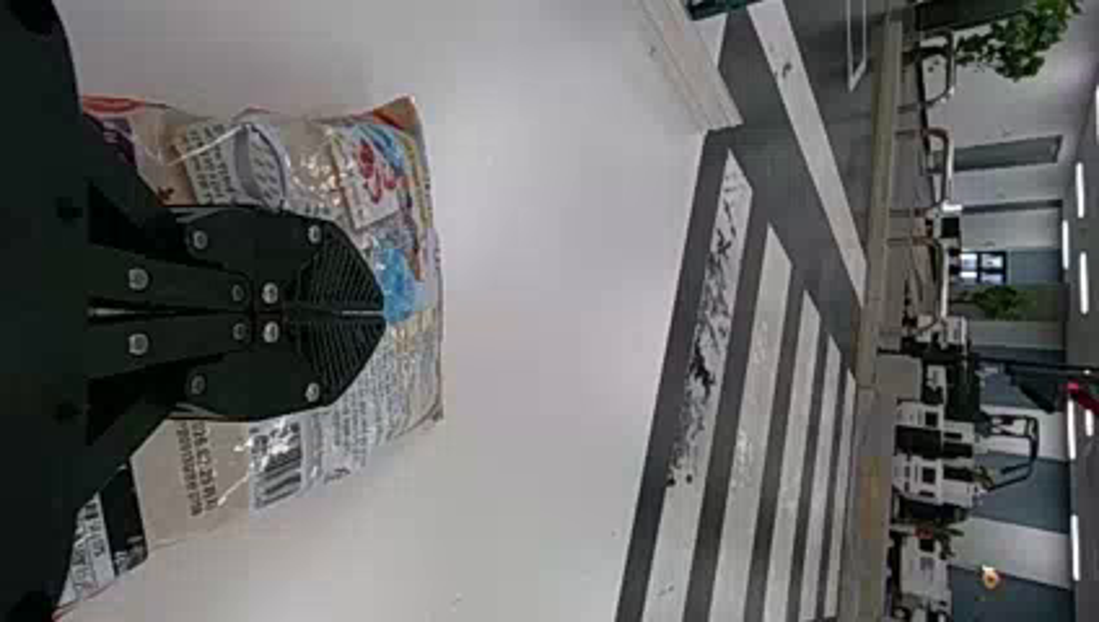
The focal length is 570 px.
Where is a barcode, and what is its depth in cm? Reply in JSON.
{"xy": [276, 447], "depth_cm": 19.9}
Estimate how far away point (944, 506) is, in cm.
827.7
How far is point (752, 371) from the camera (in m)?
3.127
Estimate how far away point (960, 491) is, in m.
7.865
